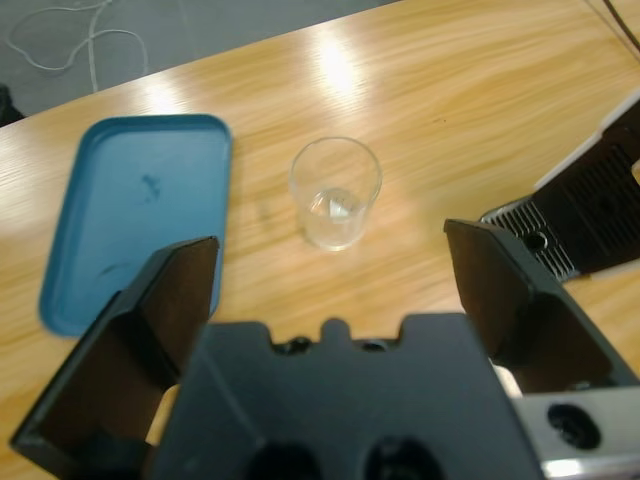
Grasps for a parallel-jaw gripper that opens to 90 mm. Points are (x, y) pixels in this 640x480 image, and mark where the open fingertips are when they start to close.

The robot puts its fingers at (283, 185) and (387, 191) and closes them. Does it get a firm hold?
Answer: Yes

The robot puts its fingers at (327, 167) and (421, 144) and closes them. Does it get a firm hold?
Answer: No

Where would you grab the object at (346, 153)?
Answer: [[282, 188], [387, 189]]

